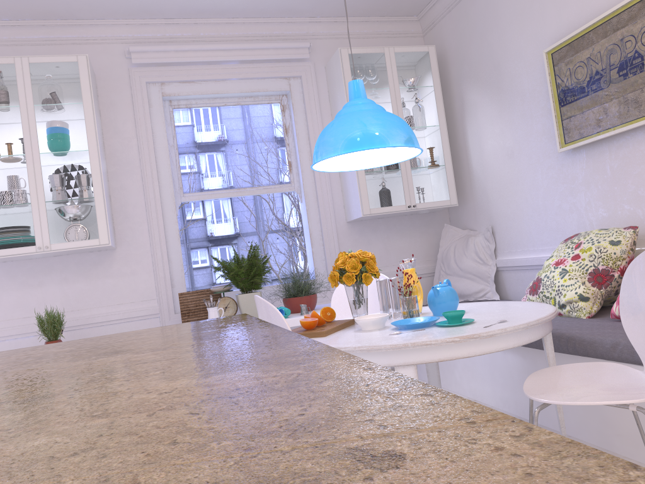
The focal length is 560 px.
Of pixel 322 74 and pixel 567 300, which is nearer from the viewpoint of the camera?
pixel 567 300

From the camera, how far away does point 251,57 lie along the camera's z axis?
4393 millimetres

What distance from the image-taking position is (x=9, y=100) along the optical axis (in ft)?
11.9

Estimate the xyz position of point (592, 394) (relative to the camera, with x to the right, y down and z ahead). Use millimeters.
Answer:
(806, 456, 1668)

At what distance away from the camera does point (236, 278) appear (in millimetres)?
3745

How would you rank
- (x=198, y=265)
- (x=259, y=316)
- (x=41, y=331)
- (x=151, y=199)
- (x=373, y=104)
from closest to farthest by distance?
(x=259, y=316) → (x=373, y=104) → (x=41, y=331) → (x=151, y=199) → (x=198, y=265)

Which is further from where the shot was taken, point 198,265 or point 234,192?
point 198,265

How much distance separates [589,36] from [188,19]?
9.35ft

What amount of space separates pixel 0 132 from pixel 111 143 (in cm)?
75

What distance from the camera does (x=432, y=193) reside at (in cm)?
440

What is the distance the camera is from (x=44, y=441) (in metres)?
0.36

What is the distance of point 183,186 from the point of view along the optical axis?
174 inches

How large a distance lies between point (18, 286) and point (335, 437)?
4.23 m

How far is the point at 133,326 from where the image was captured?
411 cm

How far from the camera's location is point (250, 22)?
4447 mm

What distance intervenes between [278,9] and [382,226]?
75.3 inches

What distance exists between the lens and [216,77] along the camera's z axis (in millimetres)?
4405

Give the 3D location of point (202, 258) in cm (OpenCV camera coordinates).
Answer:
(-162, 22, 755)

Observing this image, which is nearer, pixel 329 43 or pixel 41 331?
pixel 41 331

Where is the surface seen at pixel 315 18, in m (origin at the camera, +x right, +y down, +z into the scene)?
(-0.05, -1.83, 4.58)

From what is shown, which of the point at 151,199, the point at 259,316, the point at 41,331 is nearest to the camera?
the point at 259,316

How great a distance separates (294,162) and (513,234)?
183 centimetres

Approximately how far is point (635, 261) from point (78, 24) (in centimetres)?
398
